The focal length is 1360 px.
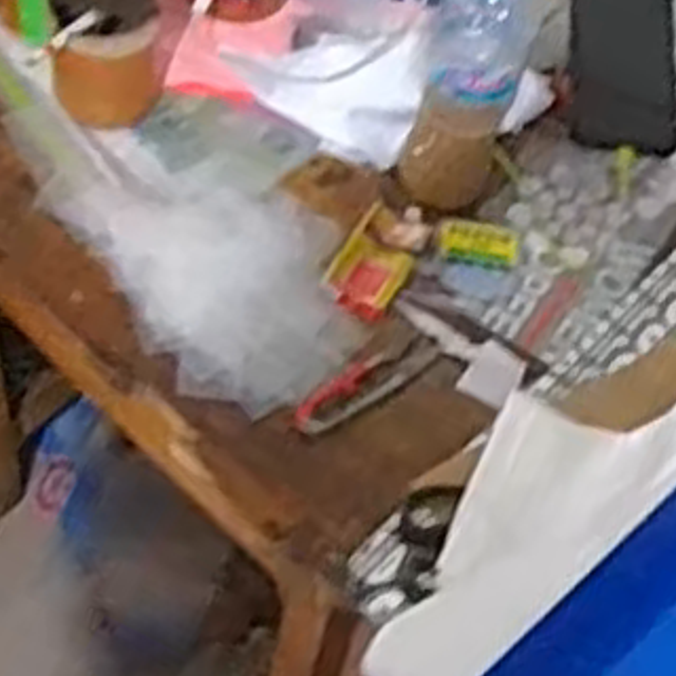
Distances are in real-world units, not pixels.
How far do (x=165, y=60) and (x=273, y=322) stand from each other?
24.4cm

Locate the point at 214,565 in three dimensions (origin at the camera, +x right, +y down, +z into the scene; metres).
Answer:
(-0.146, 0.266, 1.609)

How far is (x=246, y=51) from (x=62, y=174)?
0.179m

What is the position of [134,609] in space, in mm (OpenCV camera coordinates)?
(-239, 317, 1602)

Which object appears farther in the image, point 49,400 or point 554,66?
point 49,400

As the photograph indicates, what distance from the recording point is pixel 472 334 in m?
0.958

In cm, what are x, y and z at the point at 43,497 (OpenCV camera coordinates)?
(-36.1, 19.5, 165.8)

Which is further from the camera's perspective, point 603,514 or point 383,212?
point 383,212

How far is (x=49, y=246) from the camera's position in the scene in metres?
0.948

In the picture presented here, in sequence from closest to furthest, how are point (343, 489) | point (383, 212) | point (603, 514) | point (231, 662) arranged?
1. point (603, 514)
2. point (343, 489)
3. point (383, 212)
4. point (231, 662)

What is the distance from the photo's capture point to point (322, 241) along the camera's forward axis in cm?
98.7

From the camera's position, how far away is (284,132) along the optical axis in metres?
1.034

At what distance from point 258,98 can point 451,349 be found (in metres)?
0.257

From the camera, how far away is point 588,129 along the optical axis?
1.051 metres

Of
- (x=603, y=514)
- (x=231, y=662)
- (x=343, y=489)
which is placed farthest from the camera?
(x=231, y=662)

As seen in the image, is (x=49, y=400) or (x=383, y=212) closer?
(x=383, y=212)

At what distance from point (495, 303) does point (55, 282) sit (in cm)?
30.9

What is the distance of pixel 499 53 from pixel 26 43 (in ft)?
1.200

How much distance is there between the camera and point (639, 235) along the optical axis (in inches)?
40.36

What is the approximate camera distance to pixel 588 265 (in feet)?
3.290

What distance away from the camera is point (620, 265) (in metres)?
1.014

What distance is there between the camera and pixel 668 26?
1.060 meters

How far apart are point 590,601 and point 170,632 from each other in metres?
1.049
